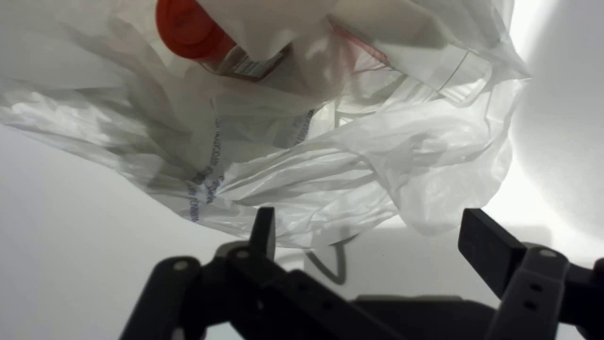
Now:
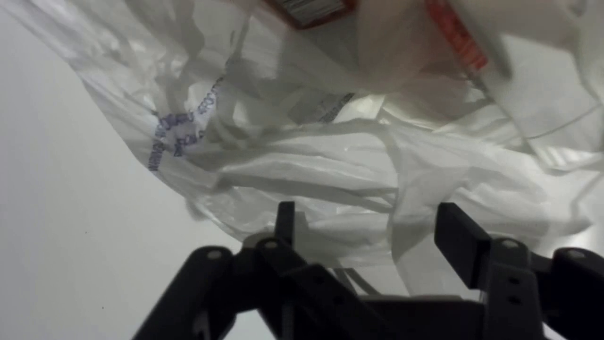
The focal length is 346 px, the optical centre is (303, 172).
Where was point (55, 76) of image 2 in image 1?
[89, 189]
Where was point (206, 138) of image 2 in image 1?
[225, 180]
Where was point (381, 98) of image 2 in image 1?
[332, 104]
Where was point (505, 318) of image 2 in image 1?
on the gripper
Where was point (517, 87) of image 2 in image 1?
[412, 63]
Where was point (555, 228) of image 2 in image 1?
[486, 141]
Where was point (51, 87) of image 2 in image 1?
[89, 198]
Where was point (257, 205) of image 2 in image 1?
[280, 213]
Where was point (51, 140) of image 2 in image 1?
[104, 239]
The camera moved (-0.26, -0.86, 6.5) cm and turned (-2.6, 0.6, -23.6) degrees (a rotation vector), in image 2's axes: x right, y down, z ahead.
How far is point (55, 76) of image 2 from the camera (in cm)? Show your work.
Same point in image 1: (89, 189)
Lens distortion: small
With the camera's turn undone = (89, 189) rotated by (2.6, -0.6, 23.6) degrees = (98, 85)
Parallax in x = 98 - 55 = 43 px
Pixels from centre = 98 - 303 = -205 px
Depth = (focal length * move right - pixels from centre * move ahead) / parallax = (346 * (-0.26) - (-205) * 6.5) / 43 = (-89.96 - (-1332.5)) / 43 = 1242.54 / 43 = 28.9 cm
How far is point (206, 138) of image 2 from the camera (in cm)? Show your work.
Same point in image 1: (225, 180)
Lens distortion: small
With the camera's turn undone = (225, 180) rotated by (2.6, -0.6, 23.6) degrees = (228, 132)
Parallax in x = 228 - 206 = 22 px
Pixels from centre = 228 - 303 = -75 px
Depth = (focal length * move right - pixels from centre * move ahead) / parallax = (346 * (-0.26) - (-75) * 6.5) / 22 = (-89.96 - (-487.5)) / 22 = 397.54 / 22 = 18.1 cm
